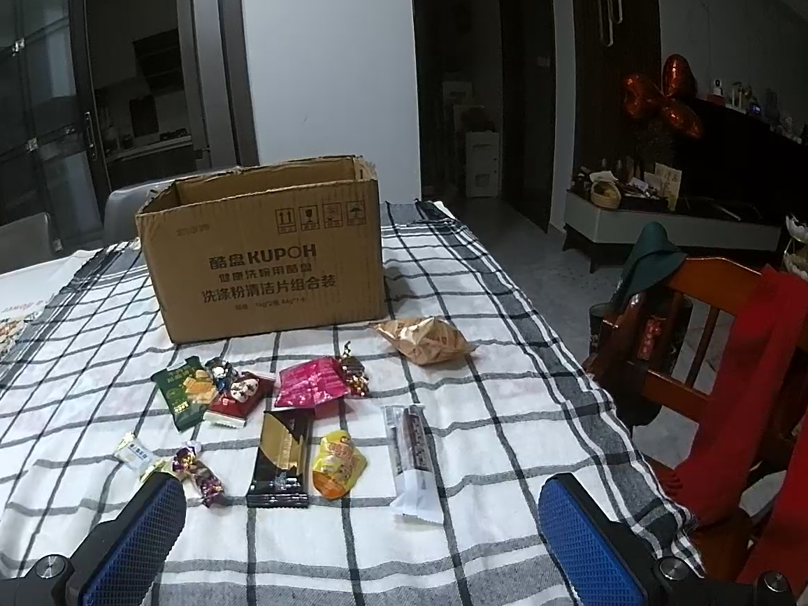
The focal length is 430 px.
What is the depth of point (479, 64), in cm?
298.8
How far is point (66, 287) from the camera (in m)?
0.637
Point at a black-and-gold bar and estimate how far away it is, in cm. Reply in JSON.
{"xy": [281, 458], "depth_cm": 28.6}
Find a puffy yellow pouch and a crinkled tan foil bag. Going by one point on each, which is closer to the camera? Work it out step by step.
Puffy yellow pouch: at (339, 465), depth ≈ 27.4 cm
Crinkled tan foil bag: at (426, 340), depth ≈ 35.1 cm
Compare the depths: 27.4 < 35.1
Answer: puffy yellow pouch
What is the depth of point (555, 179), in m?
2.520
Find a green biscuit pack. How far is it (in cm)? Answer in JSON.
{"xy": [183, 392], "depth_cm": 35.5}
